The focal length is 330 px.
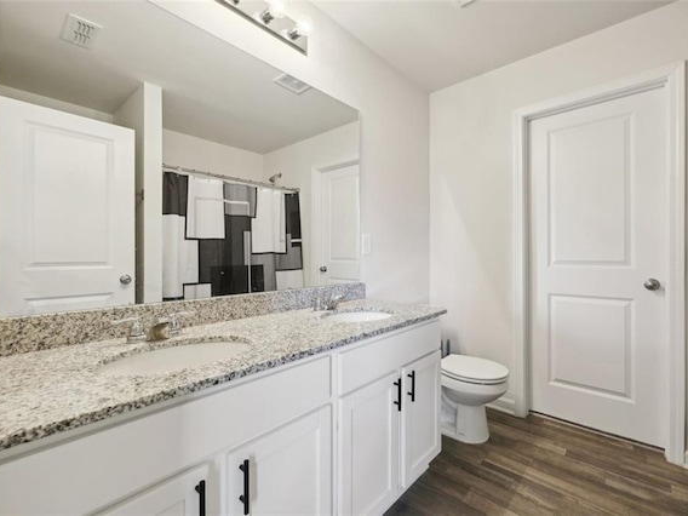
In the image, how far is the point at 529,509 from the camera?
4.56 feet

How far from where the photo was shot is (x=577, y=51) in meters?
1.95

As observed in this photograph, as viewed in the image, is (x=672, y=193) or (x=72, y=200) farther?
(x=672, y=193)

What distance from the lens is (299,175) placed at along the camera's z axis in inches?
67.9

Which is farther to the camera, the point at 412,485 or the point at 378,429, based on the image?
the point at 412,485

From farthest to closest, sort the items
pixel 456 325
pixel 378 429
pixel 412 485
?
pixel 456 325 > pixel 412 485 > pixel 378 429

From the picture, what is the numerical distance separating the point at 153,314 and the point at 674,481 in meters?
2.45

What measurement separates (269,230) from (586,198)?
1924 millimetres

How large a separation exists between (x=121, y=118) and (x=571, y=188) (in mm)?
2379

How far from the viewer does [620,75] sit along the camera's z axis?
1.80m

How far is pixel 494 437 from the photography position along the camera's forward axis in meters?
1.94

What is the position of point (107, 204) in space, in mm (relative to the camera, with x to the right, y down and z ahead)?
(-779, -178, 1129)

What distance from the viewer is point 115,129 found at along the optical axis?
1147 millimetres

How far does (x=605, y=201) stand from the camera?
192 centimetres

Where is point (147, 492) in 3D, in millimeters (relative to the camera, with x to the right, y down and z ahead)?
(-412, 493, 714)

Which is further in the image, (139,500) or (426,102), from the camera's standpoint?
(426,102)

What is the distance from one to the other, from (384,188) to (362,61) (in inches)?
31.2

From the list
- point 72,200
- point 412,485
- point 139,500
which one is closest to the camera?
point 139,500

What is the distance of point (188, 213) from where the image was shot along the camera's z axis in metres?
1.35

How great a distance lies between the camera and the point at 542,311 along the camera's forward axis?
2.16m

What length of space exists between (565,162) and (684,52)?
71 cm

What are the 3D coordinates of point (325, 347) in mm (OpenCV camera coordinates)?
(-57, 284, 1056)

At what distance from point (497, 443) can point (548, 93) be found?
219 cm
